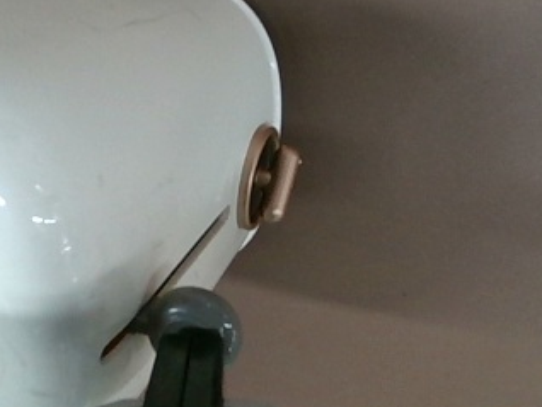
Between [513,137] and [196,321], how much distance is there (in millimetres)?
154

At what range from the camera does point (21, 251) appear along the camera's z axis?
5.42 inches

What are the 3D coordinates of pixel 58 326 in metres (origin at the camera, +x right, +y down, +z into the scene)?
(-0.047, 0.027, 0.146)

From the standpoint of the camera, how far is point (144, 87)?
0.565 feet

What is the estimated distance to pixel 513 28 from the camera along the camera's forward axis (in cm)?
23.7

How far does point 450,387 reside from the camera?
314mm

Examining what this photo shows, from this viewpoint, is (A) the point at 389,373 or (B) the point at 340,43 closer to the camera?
(B) the point at 340,43

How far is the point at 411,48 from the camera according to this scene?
0.822 feet

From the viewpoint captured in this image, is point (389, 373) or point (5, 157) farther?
point (389, 373)

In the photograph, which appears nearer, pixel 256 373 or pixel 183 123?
pixel 183 123

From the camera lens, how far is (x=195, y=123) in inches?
7.49

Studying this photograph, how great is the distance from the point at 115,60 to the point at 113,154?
0.030 m

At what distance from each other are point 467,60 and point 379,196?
68mm

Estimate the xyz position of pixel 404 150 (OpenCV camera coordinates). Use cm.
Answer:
(5.4, -2.2, 27.0)

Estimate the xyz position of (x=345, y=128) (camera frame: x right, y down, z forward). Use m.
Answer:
(0.031, -0.031, 0.273)

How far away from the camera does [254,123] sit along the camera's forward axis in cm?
23.7

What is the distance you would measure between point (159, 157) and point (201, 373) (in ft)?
0.198

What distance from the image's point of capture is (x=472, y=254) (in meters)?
0.282

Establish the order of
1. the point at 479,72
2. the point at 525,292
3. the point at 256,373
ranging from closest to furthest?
the point at 479,72 < the point at 525,292 < the point at 256,373

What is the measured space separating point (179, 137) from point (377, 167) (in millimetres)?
118

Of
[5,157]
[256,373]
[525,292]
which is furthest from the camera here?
[256,373]

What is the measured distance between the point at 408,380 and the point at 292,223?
0.306 feet

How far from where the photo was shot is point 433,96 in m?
0.257
